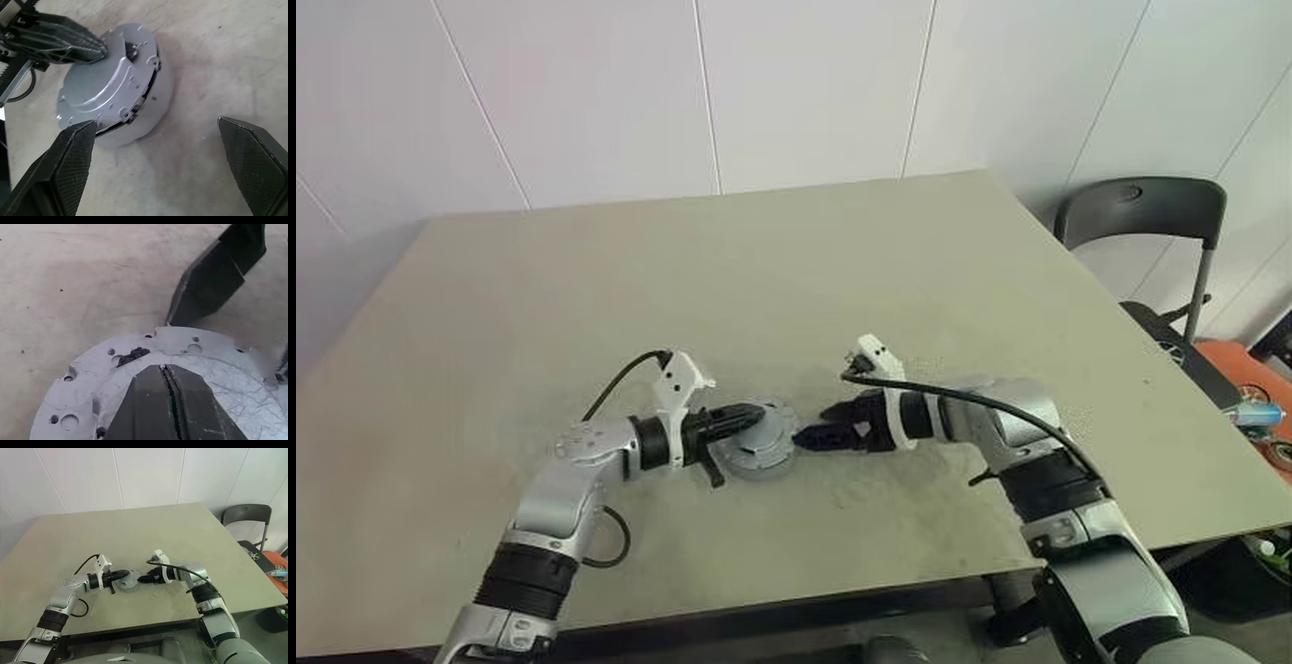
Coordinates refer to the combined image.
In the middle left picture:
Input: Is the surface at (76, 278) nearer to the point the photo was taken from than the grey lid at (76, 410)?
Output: no
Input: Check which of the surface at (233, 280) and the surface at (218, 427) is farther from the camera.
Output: surface at (233, 280)
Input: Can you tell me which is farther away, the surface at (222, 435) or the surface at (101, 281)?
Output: surface at (101, 281)
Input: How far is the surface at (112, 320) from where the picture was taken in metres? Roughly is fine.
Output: 0.19
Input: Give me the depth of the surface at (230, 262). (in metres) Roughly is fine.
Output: 0.18
